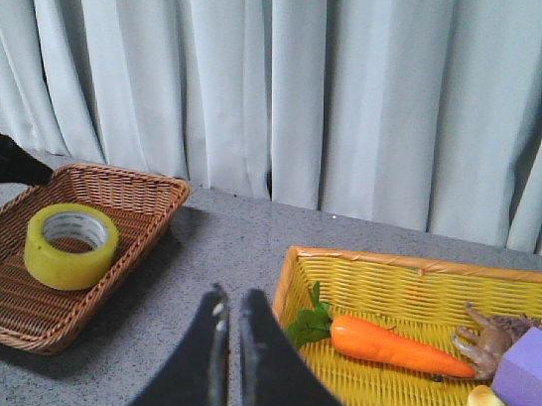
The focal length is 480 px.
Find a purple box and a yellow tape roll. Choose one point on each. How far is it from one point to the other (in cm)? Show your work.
Purple box: pixel (516, 384), depth ≈ 44.3 cm
Yellow tape roll: pixel (62, 270), depth ≈ 60.2 cm
Offset across the image ≈ 47.2 cm
Depth offset = 60.2 − 44.3 = 15.9 cm
Distance = √(offset across the image² + depth offset²) = √(47.2² + 15.9²) = 49.8 cm
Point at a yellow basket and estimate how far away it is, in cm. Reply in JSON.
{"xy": [415, 297], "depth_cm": 56.1}
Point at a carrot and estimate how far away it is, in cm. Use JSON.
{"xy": [357, 338], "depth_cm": 50.1}
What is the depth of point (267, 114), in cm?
72.3
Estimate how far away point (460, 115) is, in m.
0.633
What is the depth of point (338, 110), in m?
0.696
